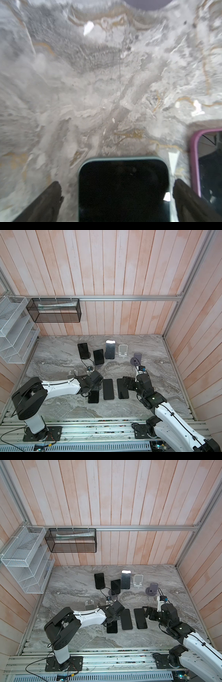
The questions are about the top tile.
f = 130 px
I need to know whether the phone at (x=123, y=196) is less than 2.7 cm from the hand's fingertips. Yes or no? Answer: yes
